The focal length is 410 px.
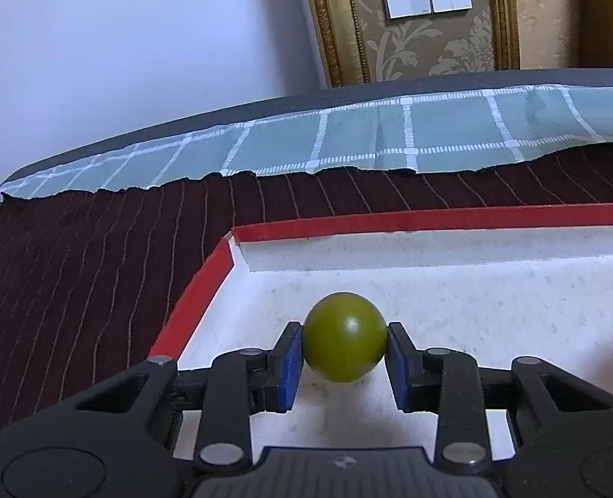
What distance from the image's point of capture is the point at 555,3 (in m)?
0.696

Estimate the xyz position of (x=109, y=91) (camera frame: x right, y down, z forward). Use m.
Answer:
(-0.424, -0.324, 0.760)

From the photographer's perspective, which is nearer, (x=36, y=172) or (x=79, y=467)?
(x=79, y=467)

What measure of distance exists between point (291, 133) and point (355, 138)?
7.6cm

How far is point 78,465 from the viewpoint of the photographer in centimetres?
5.4

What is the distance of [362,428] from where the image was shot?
0.546 feet

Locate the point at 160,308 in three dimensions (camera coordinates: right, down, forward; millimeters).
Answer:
(-96, 39, 259)

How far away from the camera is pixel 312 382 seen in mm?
190

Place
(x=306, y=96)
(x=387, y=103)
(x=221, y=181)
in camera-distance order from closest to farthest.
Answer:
(x=221, y=181) → (x=387, y=103) → (x=306, y=96)

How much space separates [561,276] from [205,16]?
0.767 meters

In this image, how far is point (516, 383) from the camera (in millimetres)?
83

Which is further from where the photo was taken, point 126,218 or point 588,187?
point 126,218

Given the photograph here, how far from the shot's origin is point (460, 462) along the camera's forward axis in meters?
0.057

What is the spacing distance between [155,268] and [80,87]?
0.685 metres

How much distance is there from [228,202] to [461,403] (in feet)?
0.953

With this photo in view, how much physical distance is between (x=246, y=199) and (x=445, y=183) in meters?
0.160

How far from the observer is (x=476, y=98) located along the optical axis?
1.286 feet

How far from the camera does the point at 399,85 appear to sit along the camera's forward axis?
0.466 metres

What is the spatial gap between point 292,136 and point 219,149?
0.277ft

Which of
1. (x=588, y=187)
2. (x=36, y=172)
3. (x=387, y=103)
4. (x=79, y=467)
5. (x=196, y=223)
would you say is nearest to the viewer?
(x=79, y=467)

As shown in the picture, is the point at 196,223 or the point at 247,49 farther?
the point at 247,49

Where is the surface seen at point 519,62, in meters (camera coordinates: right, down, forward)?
(0.476, -0.422, 0.779)

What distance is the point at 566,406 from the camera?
0.074 m
